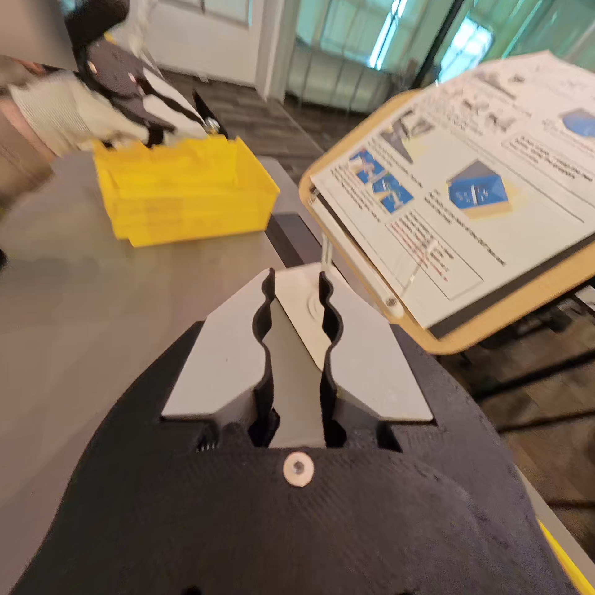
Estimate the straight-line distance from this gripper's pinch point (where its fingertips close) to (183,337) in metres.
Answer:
0.082

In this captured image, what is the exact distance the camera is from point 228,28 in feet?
12.679

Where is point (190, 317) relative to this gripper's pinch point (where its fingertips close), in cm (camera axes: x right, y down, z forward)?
(-17.1, 4.7, 24.4)

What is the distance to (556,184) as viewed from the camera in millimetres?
266

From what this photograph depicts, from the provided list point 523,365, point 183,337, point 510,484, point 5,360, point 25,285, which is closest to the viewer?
point 510,484

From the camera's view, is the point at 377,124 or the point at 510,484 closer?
the point at 510,484

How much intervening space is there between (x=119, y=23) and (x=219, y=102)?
15.106 ft

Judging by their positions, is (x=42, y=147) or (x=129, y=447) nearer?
(x=129, y=447)

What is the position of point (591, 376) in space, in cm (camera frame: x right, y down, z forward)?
(279.7, 75.4, 237.8)

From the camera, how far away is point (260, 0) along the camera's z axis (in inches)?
149.36

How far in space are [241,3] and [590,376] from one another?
647.2 centimetres

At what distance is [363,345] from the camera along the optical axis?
0.278ft

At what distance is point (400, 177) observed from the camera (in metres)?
0.341

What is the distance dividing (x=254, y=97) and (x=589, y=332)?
5876mm

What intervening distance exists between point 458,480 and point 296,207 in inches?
26.94

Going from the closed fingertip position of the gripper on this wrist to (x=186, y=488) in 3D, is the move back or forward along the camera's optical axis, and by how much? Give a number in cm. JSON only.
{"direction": "back", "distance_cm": 10.6}

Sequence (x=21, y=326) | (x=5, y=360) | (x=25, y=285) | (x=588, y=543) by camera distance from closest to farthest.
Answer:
(x=5, y=360) < (x=21, y=326) < (x=25, y=285) < (x=588, y=543)

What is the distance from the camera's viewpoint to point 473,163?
305mm

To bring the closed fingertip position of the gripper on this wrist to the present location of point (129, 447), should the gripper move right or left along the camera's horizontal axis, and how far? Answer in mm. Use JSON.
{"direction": "left", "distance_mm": 38}

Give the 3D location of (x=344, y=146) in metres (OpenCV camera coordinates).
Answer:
(0.075, -0.239, 0.394)

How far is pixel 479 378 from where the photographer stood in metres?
1.963

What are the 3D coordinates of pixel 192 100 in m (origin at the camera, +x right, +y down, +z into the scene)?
(-1.474, -2.763, 3.497)

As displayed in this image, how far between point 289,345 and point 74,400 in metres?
0.281

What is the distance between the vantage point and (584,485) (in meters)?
1.665

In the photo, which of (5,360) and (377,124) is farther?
(377,124)

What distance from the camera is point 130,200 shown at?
14.65 inches

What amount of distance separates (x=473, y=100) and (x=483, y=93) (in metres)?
0.020
